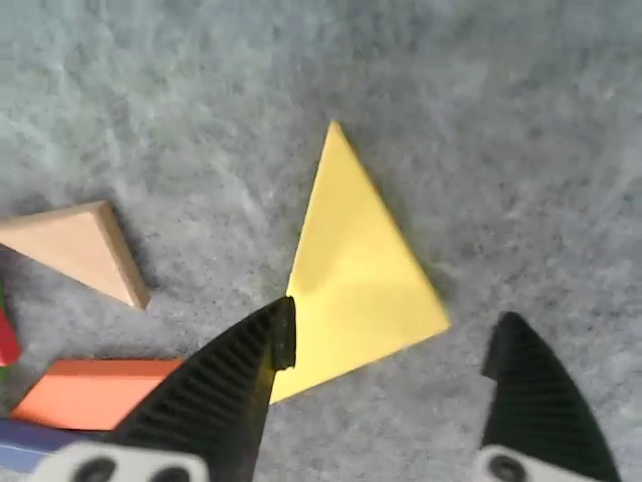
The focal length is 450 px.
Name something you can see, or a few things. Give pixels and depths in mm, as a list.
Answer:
- tan triangle [78,248]: 131 mm
- yellow triangle [357,263]: 137 mm

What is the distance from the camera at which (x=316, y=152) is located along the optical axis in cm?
12.5

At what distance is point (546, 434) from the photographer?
0.268 feet

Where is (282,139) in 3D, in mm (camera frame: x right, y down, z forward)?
(-9, -26, 124)

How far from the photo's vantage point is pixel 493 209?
13.0cm

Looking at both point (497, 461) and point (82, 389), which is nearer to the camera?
point (497, 461)

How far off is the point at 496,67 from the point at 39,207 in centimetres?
13.3

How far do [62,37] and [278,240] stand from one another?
76 mm

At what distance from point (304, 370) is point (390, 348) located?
0.097ft

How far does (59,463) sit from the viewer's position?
7.1 centimetres

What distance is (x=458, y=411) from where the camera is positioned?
163 mm

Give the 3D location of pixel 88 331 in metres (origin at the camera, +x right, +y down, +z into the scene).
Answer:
(-0.077, 0.033, 0.156)

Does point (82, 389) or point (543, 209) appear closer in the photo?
point (543, 209)

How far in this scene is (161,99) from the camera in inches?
4.75

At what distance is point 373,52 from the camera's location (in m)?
0.114

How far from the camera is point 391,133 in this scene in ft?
0.399

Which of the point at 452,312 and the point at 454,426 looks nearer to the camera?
the point at 452,312

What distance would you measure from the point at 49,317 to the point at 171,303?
0.043m
